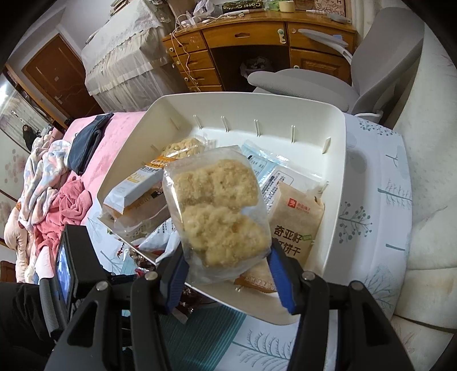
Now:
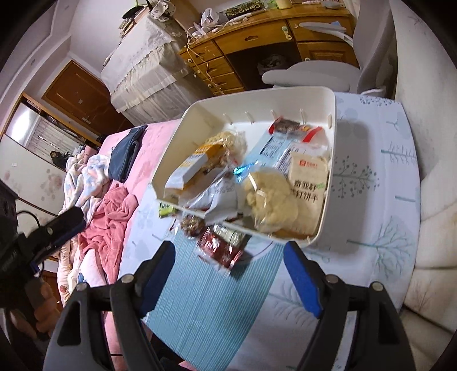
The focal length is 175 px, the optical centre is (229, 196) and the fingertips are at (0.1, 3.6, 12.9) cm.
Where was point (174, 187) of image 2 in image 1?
[112, 208]
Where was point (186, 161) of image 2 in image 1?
[136, 174]
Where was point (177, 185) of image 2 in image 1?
[116, 206]
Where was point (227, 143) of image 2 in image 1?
[192, 155]
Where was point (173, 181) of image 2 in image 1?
[113, 200]
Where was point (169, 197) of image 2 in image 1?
[107, 217]
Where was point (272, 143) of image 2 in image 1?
[251, 165]
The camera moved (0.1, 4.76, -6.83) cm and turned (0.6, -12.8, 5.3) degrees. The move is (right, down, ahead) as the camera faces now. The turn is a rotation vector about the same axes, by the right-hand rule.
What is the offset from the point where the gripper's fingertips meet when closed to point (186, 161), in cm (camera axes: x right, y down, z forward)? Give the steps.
Same point in image 1: (136, 174)
Lens distortion: noticeable, but triangulation still works here
Without the rotation = (136, 174) rotated by (-0.6, 12.8, -5.3) degrees = (180, 184)
Disparity in y = 184 − 161 = 23 px
Pixels from centre = 184 − 196 = -12 px
Depth = (focal length × move down − pixels from centre × move ahead) / disparity = (175 × 4.76 − (-12) × (-6.83)) / 23 = (833 − 81.96) / 23 = 751.04 / 23 = 32.7 cm
Right of the camera ≈ -8.5 cm
Down from the camera ≈ -6.8 cm
From the fingertips = (right, down, depth) − fingertips = (-8.5, -6.8, 32.7) − (0.1, 3.6, 12.9) = (-8.6, -10.4, 19.8) cm
Between the fingers? no
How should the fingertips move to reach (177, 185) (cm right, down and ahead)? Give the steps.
Same point in image 1: (116, 206)
Lens distortion: too large to triangulate
Depth ≈ 28.2 cm
Right of the camera ≈ -8.8 cm
Down from the camera ≈ -1.9 cm
From the fingertips = (right, down, depth) − fingertips = (-8.8, -1.9, 28.2) − (0.1, 3.6, 12.9) = (-8.9, -5.5, 15.3) cm
Between the fingers? no
